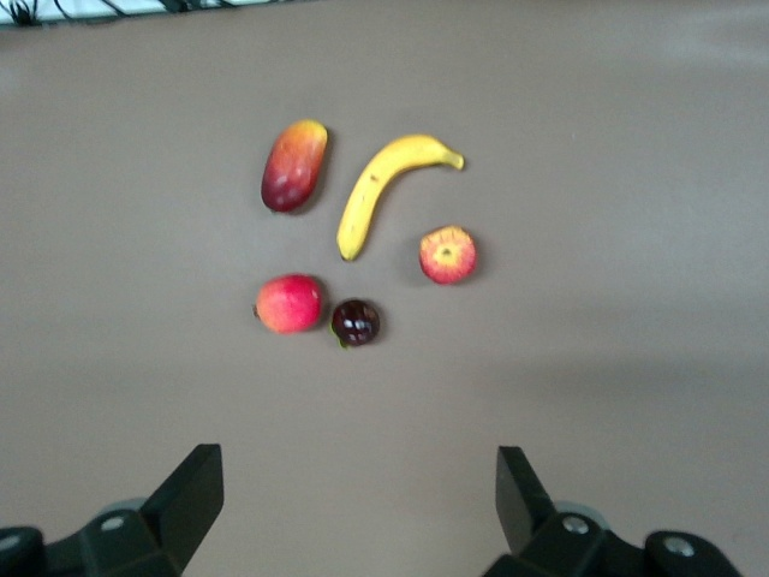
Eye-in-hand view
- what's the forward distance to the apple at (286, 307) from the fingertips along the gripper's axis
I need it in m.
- 0.398 m.
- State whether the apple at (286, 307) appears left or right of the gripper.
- It's left for the apple at (286, 307).
